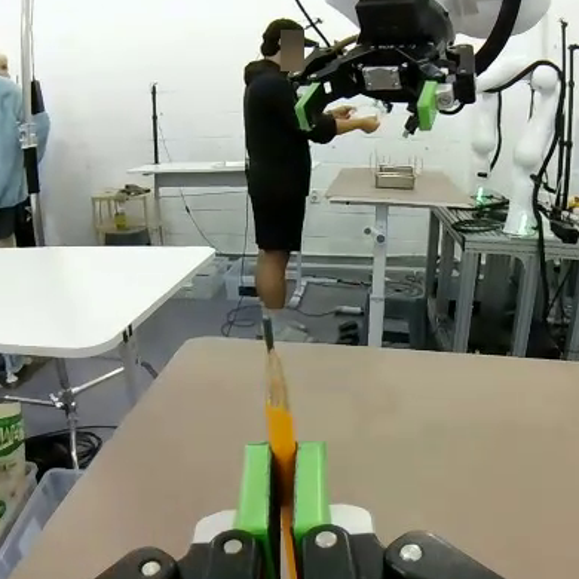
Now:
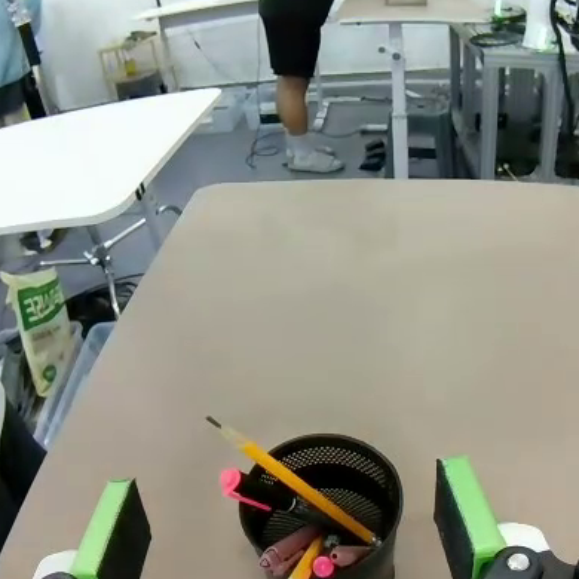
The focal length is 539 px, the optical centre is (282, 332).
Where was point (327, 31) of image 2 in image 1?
[312, 210]
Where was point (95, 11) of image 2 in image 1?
[95, 157]
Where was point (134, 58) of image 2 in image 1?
[125, 212]
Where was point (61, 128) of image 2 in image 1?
[53, 258]
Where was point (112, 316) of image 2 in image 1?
[68, 464]
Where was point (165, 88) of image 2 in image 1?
[150, 246]
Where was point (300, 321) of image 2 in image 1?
hidden
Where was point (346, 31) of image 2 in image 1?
[332, 212]
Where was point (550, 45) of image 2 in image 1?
[530, 230]
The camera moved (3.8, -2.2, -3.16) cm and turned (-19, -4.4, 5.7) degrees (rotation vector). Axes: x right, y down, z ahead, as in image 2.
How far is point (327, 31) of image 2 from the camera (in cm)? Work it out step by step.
In image 1: (312, 210)
Lens distortion: too large to triangulate
Depth by eye: about 354.5 cm
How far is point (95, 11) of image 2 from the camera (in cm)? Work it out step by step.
In image 1: (95, 157)
Lens distortion: too large to triangulate
Depth by eye: about 352.1 cm
